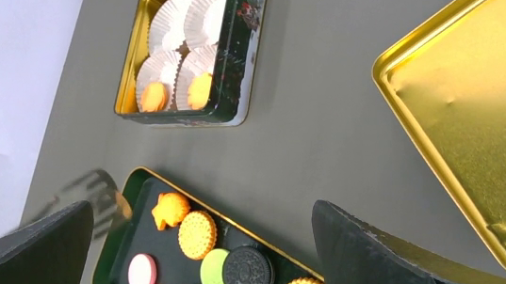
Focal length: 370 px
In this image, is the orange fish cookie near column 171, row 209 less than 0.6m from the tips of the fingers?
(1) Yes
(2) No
1
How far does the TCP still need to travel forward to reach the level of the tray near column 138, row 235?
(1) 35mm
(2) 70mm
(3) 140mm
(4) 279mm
3
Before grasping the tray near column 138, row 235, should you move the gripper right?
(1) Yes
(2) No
2
